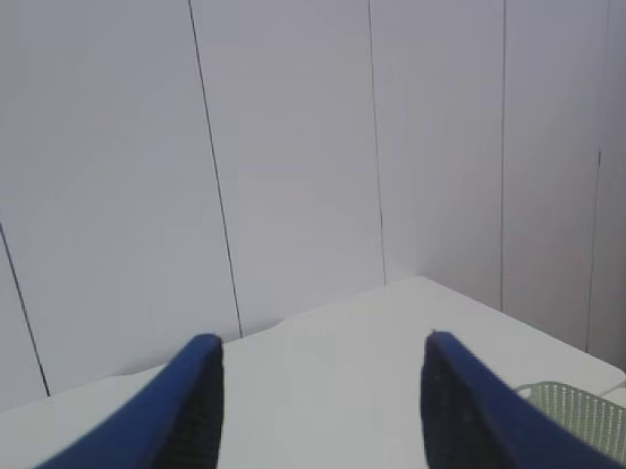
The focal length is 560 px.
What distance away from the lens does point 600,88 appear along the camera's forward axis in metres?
1.60

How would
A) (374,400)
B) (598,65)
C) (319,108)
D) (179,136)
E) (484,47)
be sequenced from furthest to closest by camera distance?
(598,65)
(484,47)
(319,108)
(179,136)
(374,400)

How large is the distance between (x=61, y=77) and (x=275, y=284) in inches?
24.11

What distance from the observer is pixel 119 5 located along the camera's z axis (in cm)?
100.0

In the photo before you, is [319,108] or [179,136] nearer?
[179,136]

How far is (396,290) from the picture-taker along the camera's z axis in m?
1.41

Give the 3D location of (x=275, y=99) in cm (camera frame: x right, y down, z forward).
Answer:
(-8.1, -28.7, 117.8)

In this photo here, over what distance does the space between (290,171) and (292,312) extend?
33.9cm

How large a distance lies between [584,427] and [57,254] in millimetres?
939

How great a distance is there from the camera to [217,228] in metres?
1.19

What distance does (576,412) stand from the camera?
0.83 metres

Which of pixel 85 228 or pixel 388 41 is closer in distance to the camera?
pixel 85 228

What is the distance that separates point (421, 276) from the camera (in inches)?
57.76

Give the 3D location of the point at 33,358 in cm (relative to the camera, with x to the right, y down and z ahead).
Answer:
(-54.0, 24.0, 108.9)

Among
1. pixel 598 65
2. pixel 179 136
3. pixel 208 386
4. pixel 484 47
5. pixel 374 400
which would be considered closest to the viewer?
pixel 208 386

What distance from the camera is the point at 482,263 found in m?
1.58

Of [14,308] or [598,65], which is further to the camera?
[598,65]

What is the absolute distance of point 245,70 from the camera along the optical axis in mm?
1134

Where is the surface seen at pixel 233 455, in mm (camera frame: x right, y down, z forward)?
(-127, 353, 897)

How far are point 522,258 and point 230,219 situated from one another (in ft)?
2.99

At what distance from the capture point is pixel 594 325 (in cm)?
189.1

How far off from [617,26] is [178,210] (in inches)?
51.98

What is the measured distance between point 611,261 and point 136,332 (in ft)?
4.93
